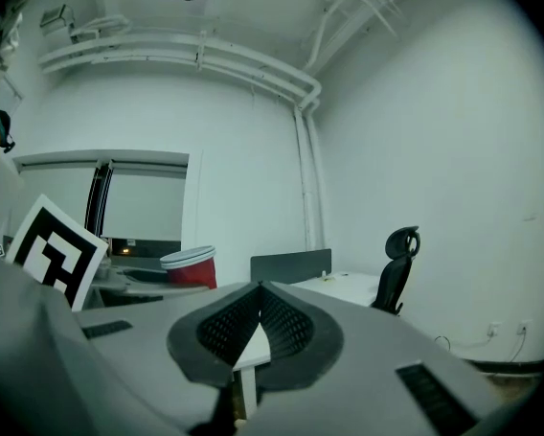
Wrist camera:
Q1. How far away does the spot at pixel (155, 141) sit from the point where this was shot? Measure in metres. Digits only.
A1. 0.83

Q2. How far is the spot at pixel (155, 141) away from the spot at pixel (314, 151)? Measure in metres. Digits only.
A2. 1.58

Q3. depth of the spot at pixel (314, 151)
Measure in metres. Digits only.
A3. 1.57

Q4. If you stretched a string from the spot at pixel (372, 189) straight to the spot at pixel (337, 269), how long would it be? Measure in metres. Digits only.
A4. 0.86

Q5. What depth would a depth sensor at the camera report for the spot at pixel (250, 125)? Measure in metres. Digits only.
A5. 1.26

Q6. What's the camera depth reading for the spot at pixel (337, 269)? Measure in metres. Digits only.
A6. 1.41

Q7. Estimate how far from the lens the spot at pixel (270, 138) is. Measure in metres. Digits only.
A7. 1.34

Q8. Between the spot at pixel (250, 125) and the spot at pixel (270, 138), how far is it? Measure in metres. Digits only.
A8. 0.24

